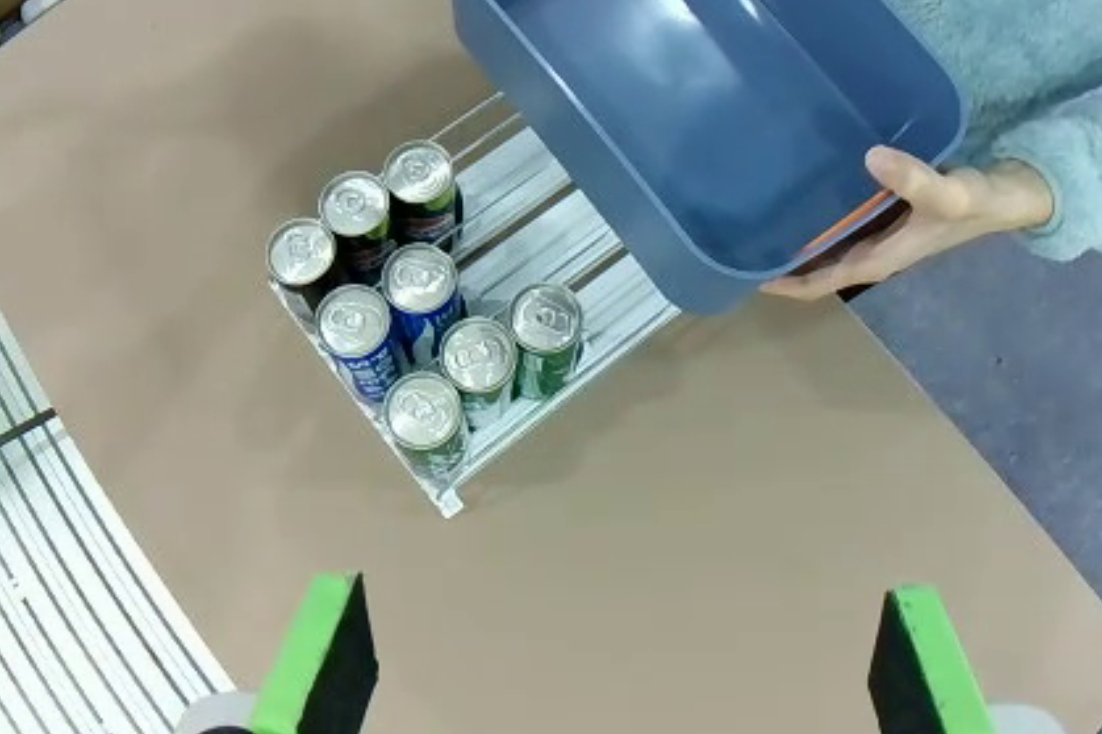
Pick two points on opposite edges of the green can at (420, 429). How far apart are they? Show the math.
Actual size: about 4.8 cm
Edge pixels: (392, 441), (461, 413)
Size in the image = sqrt((461 - 392)^2 + (441 - 413)^2) = 74 px
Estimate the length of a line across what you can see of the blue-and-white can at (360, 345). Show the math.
Actual size: about 4.5 cm
Edge pixels: (334, 361), (390, 327)
Size in the image = sqrt((390 - 334)^2 + (361 - 327)^2) = 66 px
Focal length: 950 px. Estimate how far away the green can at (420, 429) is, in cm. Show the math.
Depth = focal length * actual size / size in the image = 950 * 4.8 / 74 = 61.6 cm
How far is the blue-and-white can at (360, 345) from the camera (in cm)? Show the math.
Depth = focal length * actual size / size in the image = 950 * 4.5 / 66 = 64.8 cm
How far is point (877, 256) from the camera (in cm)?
54.0
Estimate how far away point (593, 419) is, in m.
0.759
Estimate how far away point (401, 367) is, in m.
0.688
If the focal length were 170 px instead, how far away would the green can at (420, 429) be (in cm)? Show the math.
Depth = focal length * actual size / size in the image = 170 * 4.8 / 74 = 11.0 cm
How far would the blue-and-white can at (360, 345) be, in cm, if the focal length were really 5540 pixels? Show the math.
Depth = focal length * actual size / size in the image = 5540 * 4.5 / 66 = 377.7 cm
